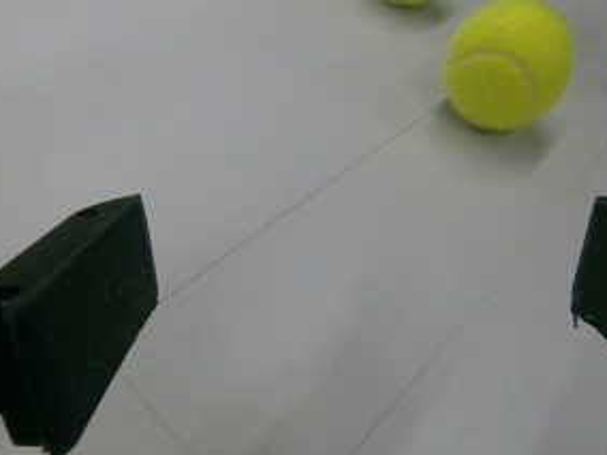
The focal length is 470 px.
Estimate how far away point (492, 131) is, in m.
0.271
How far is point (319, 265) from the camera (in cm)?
19.6
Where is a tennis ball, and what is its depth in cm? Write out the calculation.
Pixel: (507, 67)
Endpoints: (445, 65), (571, 65)
Span in the image = 571 − 445 = 126 px
Actual span ≈ 6.2 cm
Distance = focal length × actual span / span in the image = 470 × 6.2 / 126 = 23.1 cm
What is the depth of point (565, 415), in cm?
16.6
